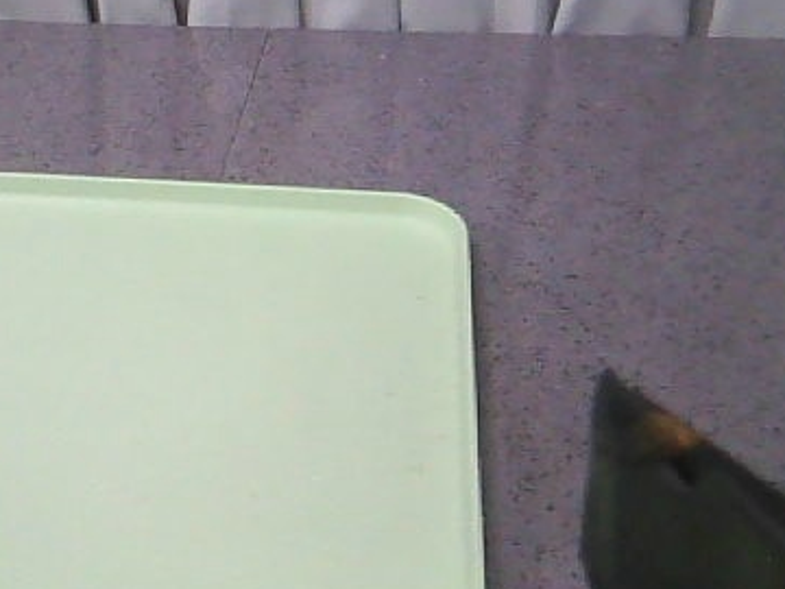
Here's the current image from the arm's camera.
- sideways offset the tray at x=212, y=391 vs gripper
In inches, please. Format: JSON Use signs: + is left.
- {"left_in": 0.8}
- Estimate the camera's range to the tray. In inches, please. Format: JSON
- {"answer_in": 16.8}
